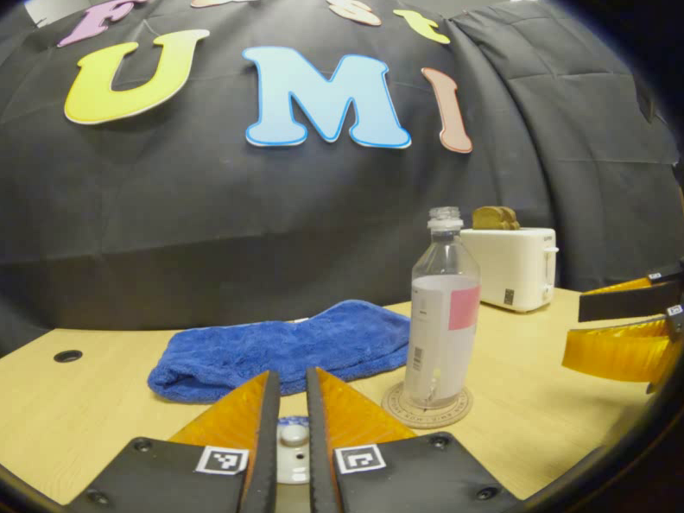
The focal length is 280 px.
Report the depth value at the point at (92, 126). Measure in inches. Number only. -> 13.3
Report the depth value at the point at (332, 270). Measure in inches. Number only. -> 21.9
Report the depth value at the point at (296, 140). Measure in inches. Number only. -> 19.9
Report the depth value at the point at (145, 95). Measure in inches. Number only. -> 14.6
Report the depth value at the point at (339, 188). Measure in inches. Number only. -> 21.3
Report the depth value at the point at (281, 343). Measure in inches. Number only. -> 14.0
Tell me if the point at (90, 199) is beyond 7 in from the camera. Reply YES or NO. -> YES
